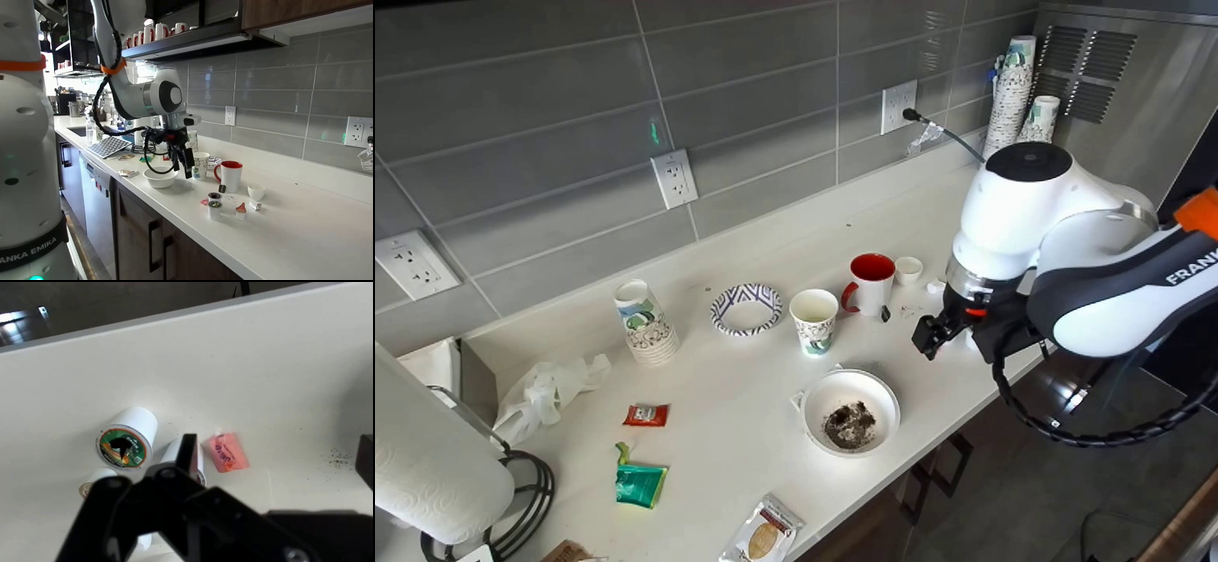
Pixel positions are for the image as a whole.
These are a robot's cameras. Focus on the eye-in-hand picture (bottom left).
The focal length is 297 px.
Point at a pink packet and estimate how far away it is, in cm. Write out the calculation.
Pixel: (228, 452)
Endpoints: (213, 459), (241, 447)
Size in the image = √((241 - 213)² + (459 - 447)²) = 30 px
Actual size ≈ 3.1 cm
Distance from the camera = focal length × actual size / size in the image = 297 × 3.1 / 30 = 30.7 cm
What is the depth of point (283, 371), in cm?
25.5
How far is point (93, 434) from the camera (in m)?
0.303
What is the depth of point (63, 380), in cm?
27.5
